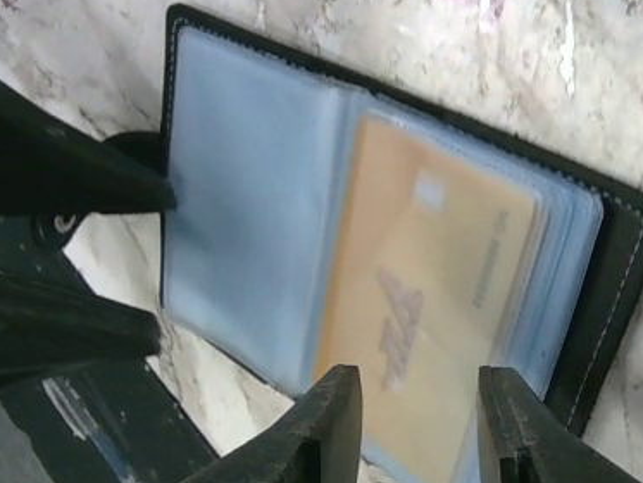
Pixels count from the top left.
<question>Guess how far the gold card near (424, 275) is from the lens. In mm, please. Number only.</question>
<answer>181</answer>
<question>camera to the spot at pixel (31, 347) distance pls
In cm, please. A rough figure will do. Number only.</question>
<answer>20</answer>
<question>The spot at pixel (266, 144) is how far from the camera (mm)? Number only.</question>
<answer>214</answer>
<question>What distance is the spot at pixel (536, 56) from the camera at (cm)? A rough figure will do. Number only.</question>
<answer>16</answer>
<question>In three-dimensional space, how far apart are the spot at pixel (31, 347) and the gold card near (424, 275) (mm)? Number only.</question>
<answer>100</answer>
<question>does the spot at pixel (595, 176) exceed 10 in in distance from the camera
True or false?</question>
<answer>false</answer>
